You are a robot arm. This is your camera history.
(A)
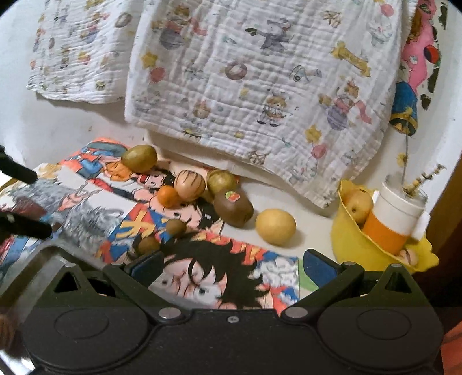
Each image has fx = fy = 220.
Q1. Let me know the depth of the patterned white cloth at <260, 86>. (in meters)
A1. ~0.316 m

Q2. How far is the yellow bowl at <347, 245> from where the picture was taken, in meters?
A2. ~0.286 m

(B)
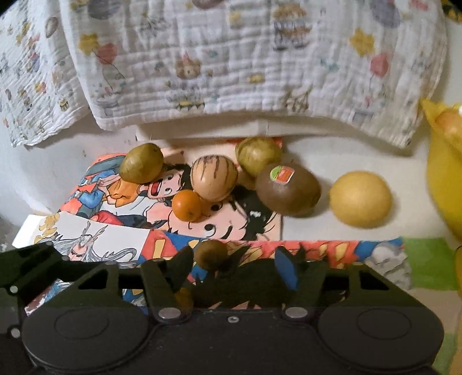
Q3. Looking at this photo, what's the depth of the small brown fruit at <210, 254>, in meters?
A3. ~0.179 m

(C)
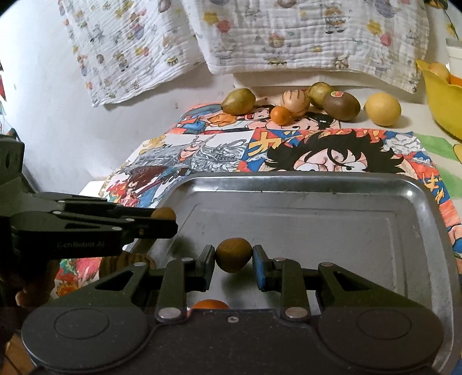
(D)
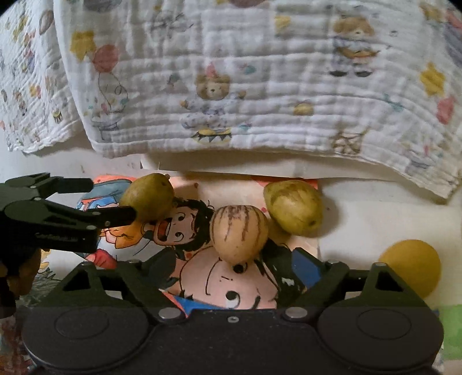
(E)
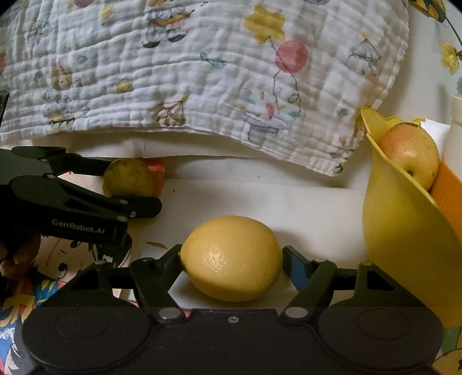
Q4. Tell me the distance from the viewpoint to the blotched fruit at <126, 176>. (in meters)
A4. ~0.170 m

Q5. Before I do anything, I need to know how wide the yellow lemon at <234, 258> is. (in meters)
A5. ~0.057 m

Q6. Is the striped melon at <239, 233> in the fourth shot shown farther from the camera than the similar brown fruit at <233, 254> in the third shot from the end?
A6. yes

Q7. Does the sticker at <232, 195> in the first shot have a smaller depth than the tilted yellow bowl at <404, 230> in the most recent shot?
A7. no

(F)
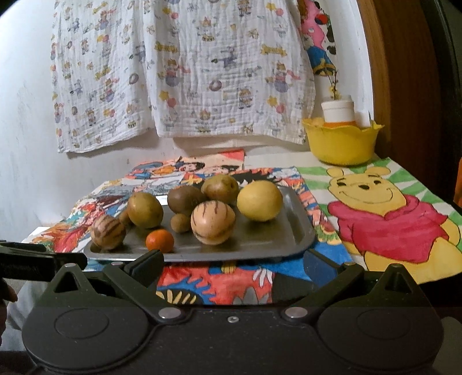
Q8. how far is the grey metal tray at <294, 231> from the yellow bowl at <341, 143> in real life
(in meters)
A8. ~0.277 m

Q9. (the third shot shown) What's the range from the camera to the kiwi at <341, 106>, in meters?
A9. ~0.287 m

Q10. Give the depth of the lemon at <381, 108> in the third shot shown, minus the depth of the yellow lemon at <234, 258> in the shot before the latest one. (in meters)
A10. 0.146 m

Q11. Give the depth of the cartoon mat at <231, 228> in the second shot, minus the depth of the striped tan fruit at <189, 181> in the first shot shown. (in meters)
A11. -0.124 m

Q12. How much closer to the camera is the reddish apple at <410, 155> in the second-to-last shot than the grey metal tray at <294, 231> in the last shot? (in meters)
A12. 0.147 m

